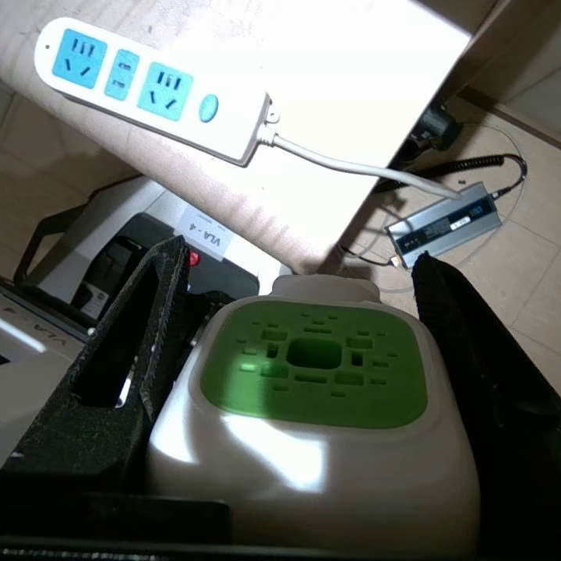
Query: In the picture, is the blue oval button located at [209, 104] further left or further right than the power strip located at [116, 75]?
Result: Right
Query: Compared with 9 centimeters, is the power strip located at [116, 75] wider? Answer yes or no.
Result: No
